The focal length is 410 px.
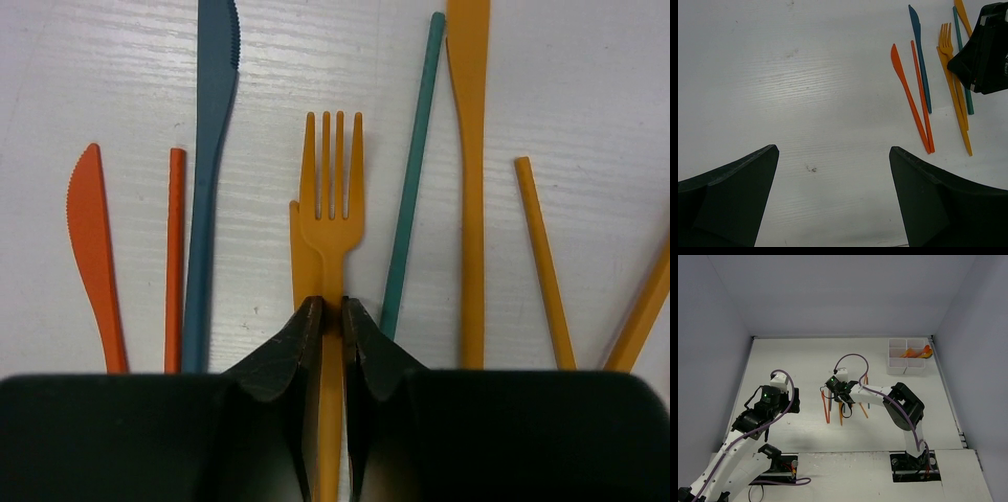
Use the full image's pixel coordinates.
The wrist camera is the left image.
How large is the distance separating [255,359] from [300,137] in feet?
0.269

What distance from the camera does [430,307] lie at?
0.152 metres

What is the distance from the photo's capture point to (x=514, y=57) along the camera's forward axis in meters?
0.136

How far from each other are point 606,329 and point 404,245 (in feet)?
0.273

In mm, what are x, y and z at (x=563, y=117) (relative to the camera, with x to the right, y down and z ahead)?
(79, -45, 139)

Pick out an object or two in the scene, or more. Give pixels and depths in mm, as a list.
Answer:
- blue knife (213,157): 143 mm
- orange handle (303,262): 149 mm
- orange fork (332,232): 142 mm
- red handle (175,262): 150 mm
- red knife (92,251): 151 mm
- teal handle (411,199): 144 mm

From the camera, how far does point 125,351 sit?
15.9 cm

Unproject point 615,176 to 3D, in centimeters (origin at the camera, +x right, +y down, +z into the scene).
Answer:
(9.9, -2.5, 14.2)

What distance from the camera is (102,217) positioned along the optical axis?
0.148 meters

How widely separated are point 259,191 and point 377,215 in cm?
4.2

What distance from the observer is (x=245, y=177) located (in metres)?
0.145

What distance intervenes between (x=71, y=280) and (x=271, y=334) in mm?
78

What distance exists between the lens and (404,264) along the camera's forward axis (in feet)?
0.487

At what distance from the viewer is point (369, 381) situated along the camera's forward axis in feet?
0.238

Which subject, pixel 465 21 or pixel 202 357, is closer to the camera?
pixel 465 21

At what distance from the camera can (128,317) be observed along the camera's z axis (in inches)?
6.15
